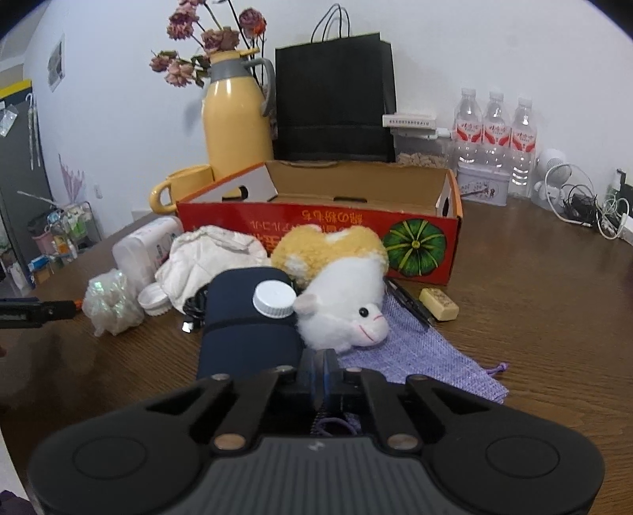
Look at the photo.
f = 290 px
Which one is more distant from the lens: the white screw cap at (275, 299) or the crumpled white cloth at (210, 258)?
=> the crumpled white cloth
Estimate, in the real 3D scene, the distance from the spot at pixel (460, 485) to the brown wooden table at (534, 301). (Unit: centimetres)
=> 27.9cm
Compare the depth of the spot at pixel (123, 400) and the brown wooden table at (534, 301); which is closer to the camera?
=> the spot at pixel (123, 400)
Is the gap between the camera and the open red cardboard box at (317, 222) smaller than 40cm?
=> yes
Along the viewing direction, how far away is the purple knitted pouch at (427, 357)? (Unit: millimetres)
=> 189mm
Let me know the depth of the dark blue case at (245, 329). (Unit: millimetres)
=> 188mm
